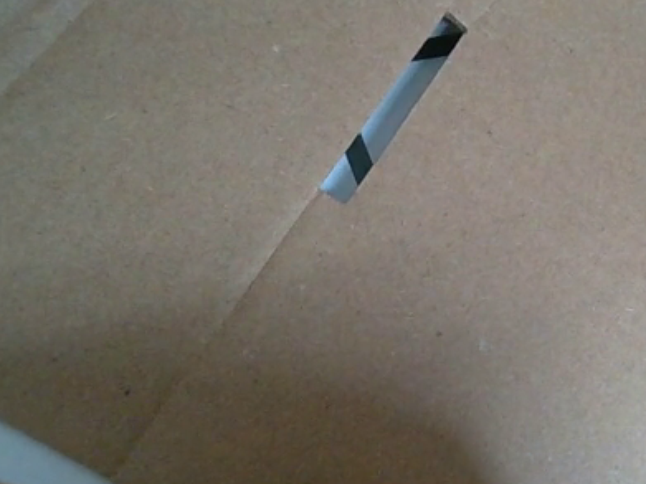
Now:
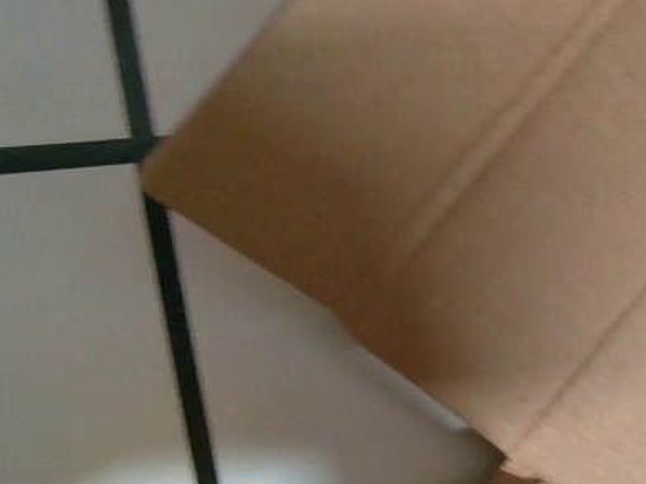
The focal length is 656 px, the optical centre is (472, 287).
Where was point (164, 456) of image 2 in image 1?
out of view
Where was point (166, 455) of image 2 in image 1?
out of view
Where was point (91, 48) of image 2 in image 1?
out of view
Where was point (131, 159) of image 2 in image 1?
out of view
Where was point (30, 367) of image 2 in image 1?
out of view
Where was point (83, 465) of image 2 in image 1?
out of view
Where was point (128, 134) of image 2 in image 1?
out of view
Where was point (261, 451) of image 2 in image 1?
out of view
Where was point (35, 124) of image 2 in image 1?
out of view
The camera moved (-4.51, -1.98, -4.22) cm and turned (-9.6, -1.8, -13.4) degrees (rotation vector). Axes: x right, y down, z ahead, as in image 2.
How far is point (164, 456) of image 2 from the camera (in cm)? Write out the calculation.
Same point in image 1: out of view, so can't triangulate
Depth by eye ~ 11.0 cm
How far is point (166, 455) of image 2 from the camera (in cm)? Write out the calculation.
Same point in image 1: out of view, so can't triangulate
Depth by eye ~ 11.0 cm
